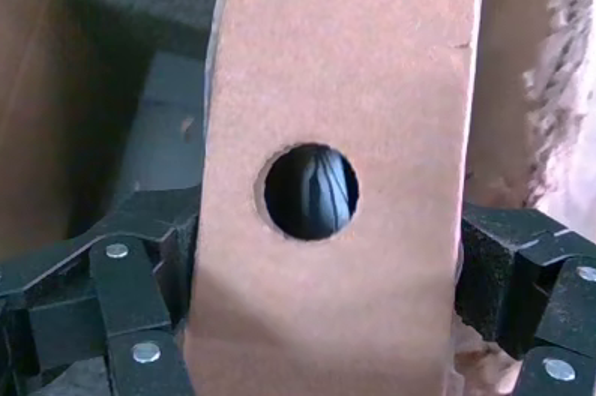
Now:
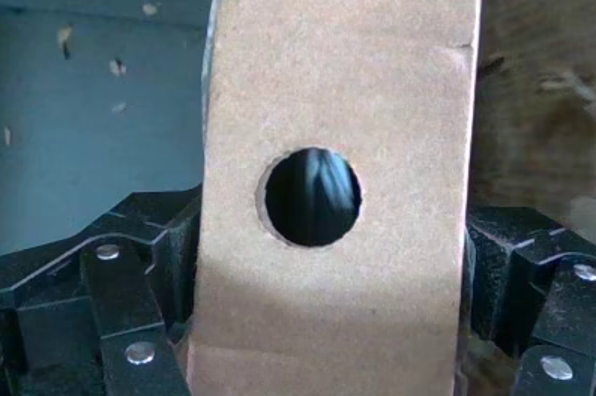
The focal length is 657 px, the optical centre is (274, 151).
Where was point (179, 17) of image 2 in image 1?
hidden
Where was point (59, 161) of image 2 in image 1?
hidden
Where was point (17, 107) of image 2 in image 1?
[146, 168]
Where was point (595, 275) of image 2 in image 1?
on the gripper
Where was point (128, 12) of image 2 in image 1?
hidden
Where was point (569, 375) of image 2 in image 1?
on the gripper
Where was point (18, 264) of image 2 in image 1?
on the gripper
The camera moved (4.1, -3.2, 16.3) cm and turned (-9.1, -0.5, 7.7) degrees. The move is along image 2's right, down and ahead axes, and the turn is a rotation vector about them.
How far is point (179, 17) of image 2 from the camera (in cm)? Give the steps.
Match in image 1: hidden, so can't triangulate
Estimated depth ≈ 34.1 cm
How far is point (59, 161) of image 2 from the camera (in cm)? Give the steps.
Match in image 1: hidden, so can't triangulate
Estimated depth ≈ 36.5 cm
